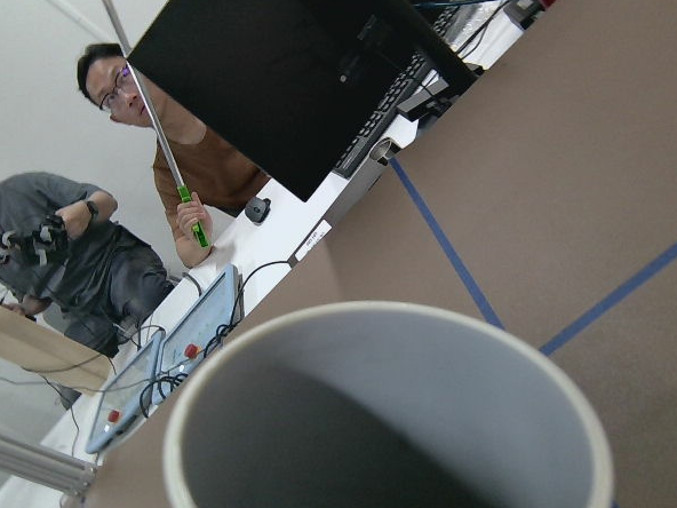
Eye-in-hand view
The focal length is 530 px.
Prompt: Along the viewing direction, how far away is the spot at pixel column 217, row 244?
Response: 151.1cm

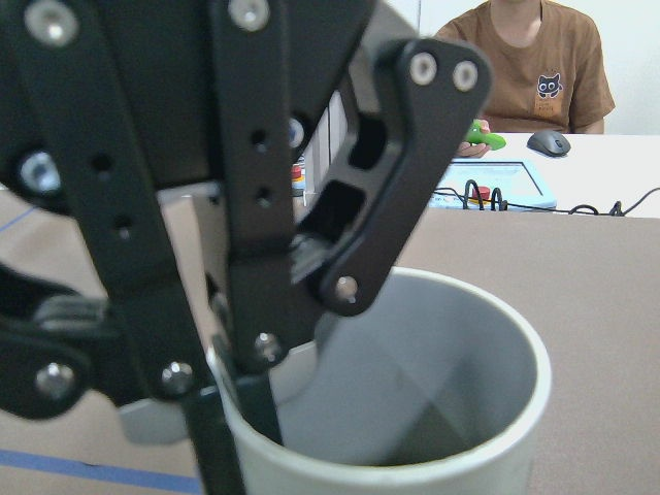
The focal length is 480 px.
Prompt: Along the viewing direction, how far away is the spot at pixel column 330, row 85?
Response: 9.5cm

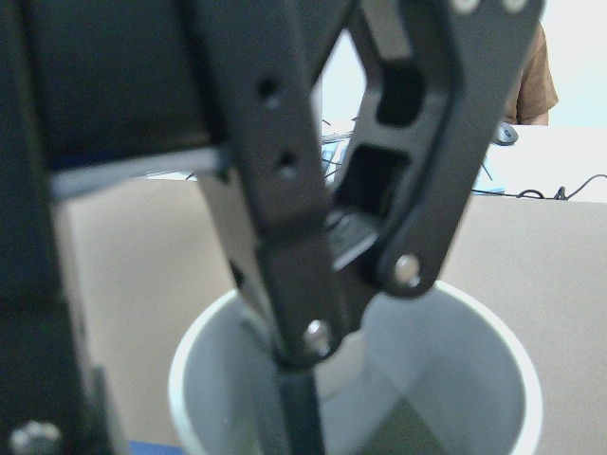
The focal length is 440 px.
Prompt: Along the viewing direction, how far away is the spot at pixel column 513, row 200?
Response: 56.7cm

